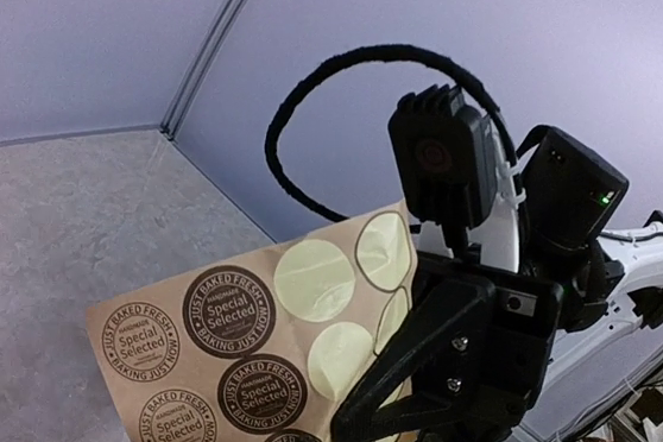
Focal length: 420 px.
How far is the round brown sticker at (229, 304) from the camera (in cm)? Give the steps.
Real size ≈ 2.7 cm
Opposite edges: (229, 266), (229, 358)
Size in the image = 358 - 266 = 92 px
Distance = focal length * real size / size in the image = 420 * 2.7 / 92 = 12.3 cm
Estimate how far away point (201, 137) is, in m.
0.818
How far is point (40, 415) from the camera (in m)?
0.274
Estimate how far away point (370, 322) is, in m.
0.134
